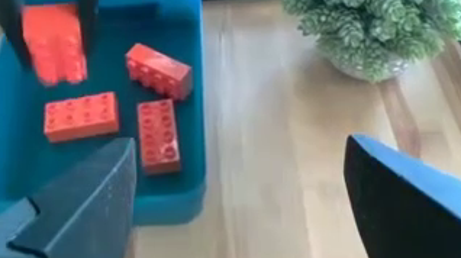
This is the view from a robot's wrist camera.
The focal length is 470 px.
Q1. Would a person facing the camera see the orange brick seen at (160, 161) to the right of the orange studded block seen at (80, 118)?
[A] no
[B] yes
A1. A

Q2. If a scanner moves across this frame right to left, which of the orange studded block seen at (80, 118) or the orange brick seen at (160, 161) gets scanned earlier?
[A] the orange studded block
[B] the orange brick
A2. B

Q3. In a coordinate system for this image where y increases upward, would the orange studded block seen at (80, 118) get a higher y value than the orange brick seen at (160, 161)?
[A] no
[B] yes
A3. B

